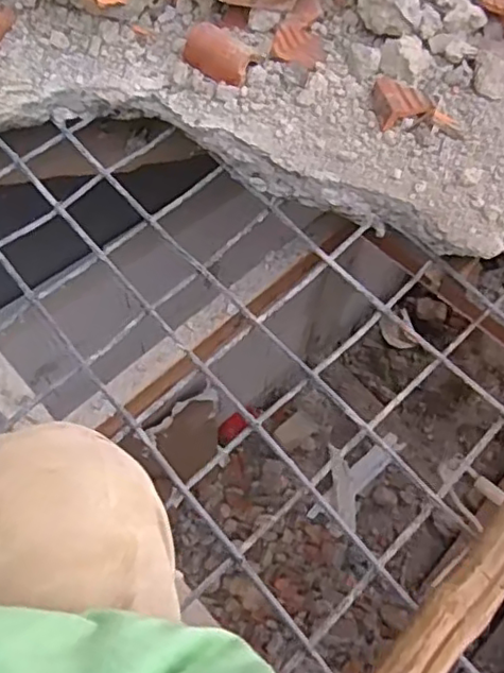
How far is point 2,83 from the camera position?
32.49 inches

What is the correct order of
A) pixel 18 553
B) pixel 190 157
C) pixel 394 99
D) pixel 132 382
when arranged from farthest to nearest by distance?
pixel 190 157, pixel 132 382, pixel 394 99, pixel 18 553

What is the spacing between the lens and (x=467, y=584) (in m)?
0.57

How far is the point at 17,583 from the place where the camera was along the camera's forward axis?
28.2cm

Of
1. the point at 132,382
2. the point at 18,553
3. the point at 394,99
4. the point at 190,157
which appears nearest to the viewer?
the point at 18,553

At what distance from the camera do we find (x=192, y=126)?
816 millimetres

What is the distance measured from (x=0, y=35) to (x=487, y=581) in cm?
85.9

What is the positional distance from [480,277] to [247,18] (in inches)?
19.51

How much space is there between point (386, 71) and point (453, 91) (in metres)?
0.09

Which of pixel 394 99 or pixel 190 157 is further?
pixel 190 157

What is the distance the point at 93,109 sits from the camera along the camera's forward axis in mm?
884

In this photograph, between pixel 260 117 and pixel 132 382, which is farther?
pixel 132 382

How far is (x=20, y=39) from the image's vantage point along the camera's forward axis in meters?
0.84

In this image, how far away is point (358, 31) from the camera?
854 millimetres

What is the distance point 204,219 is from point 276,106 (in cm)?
81.5

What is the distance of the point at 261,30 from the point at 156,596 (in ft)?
2.43

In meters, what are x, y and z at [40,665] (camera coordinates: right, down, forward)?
(-0.074, 0.114, 0.242)

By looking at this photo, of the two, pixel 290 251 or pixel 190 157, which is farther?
pixel 190 157

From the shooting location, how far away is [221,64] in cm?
80.5

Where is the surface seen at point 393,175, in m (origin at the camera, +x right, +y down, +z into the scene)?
(0.167, -0.191, 0.766)

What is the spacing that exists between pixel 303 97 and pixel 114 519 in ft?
2.16

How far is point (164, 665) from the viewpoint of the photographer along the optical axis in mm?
252

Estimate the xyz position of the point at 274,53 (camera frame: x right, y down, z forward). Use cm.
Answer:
(2.9, -37.0, 82.5)
